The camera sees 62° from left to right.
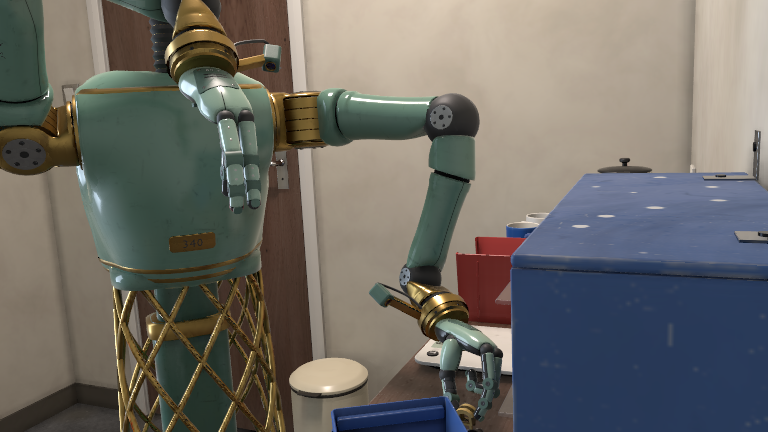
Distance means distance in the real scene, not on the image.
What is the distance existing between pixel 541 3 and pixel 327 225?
3.133 ft

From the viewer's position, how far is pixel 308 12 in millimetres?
2034

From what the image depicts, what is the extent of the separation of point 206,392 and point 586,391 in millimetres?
856

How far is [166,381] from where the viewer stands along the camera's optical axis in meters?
1.054

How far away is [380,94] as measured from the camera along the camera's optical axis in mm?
1988

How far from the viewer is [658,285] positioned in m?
0.325

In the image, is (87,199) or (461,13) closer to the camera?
(87,199)

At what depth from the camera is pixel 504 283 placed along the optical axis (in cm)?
110.2

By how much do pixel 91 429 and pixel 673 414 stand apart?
2643 millimetres

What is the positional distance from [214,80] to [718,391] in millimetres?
442

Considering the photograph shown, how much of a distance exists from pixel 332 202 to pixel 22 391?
1511 millimetres

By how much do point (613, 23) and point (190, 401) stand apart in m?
1.393

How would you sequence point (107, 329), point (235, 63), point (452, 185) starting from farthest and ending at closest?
1. point (107, 329)
2. point (452, 185)
3. point (235, 63)

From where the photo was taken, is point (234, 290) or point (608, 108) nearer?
point (234, 290)

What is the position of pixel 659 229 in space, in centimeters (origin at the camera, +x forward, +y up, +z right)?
(39.6, -0.8, 17.1)

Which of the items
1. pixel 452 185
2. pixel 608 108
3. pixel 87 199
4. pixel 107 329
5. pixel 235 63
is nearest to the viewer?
pixel 235 63

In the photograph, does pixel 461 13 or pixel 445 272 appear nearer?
pixel 461 13

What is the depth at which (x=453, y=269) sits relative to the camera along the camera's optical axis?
6.542ft

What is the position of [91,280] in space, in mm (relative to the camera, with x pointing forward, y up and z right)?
(2612, -263, -1194)

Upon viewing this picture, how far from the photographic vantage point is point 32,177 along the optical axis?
100.31 inches

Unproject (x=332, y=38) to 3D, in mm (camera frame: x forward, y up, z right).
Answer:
(2017, 560, -162)

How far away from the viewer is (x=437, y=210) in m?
0.820

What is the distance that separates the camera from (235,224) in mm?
885
